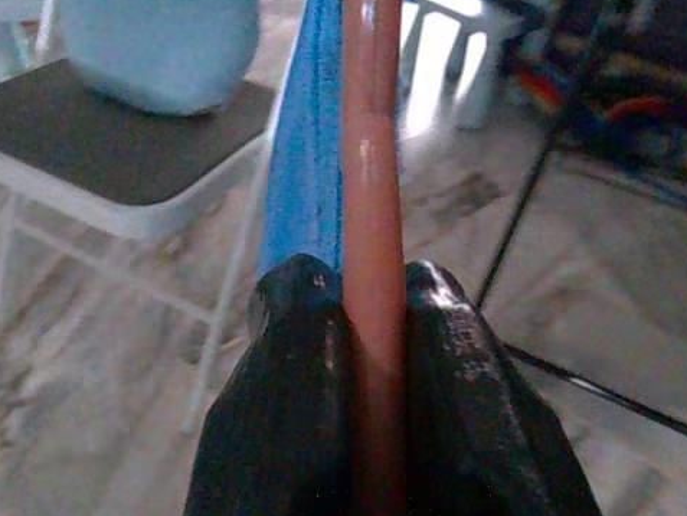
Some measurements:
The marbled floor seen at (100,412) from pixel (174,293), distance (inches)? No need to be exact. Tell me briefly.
That's roughly 10 in.
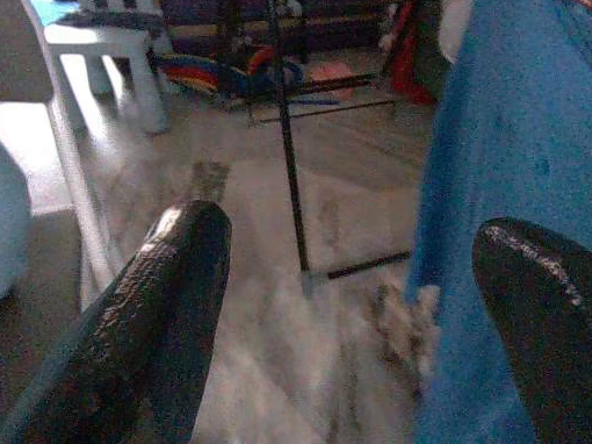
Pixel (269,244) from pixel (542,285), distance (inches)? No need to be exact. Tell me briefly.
That's roughly 41 in.
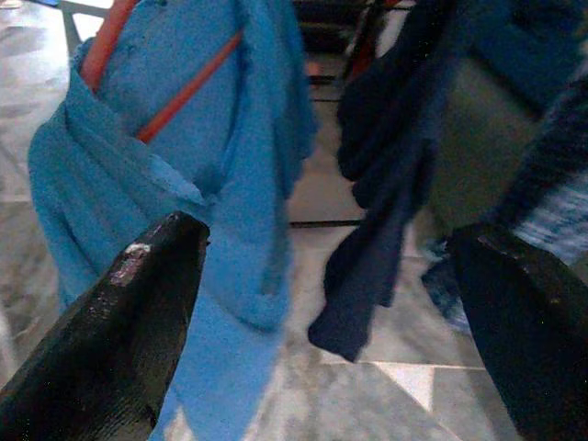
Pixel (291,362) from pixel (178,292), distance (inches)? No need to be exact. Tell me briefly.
That's roughly 30 in.
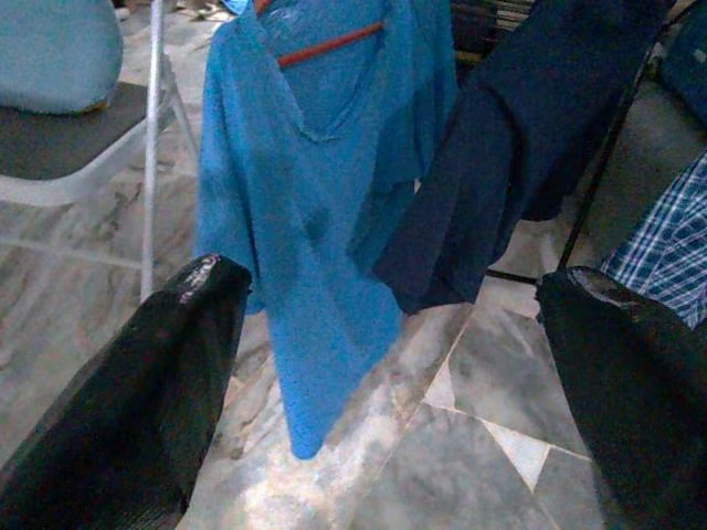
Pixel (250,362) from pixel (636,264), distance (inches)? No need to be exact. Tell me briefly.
That's roughly 27 in.
